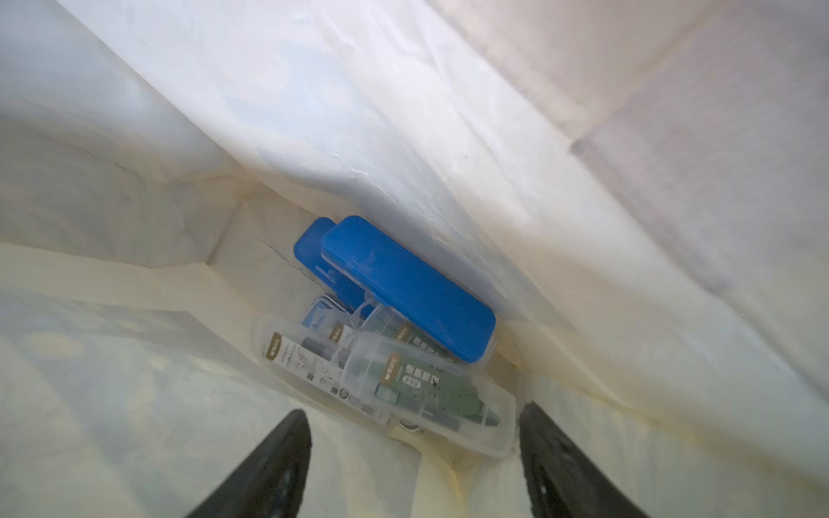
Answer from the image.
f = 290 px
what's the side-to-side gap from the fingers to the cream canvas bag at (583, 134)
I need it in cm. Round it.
Right by 3cm
